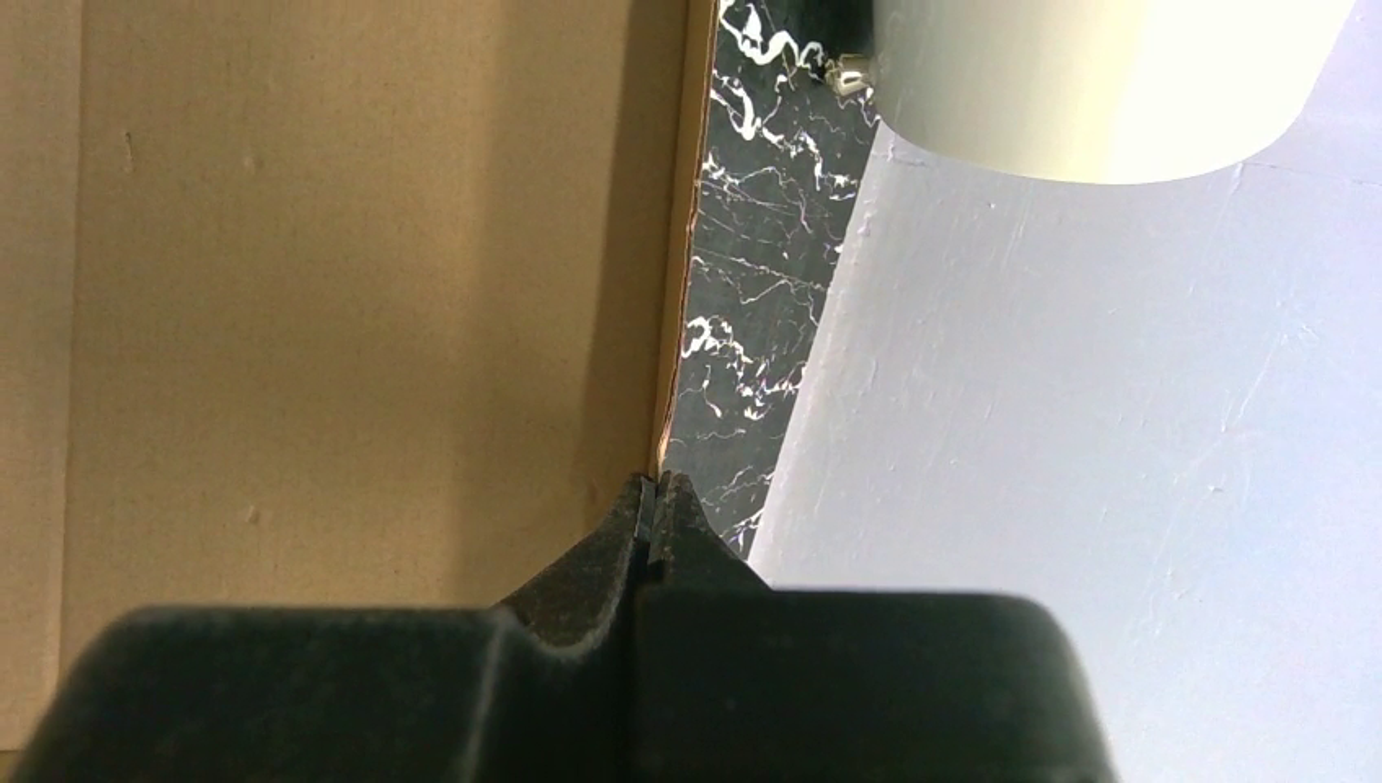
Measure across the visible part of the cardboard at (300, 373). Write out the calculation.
Real span ≈ 12.4 cm
Endpoints: (70, 373), (657, 373)
Apparent span = 657 − 70 = 587 px
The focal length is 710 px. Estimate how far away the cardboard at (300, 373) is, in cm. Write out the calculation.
Depth = focal length × real span / apparent span = 710 × 12.4 / 587 = 15.0 cm
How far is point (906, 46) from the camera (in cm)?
38.6
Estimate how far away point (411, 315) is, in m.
0.16
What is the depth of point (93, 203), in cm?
14.4
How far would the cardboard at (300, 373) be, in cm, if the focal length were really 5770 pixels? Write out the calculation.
Depth = focal length × real span / apparent span = 5770 × 12.4 / 587 = 121.9 cm
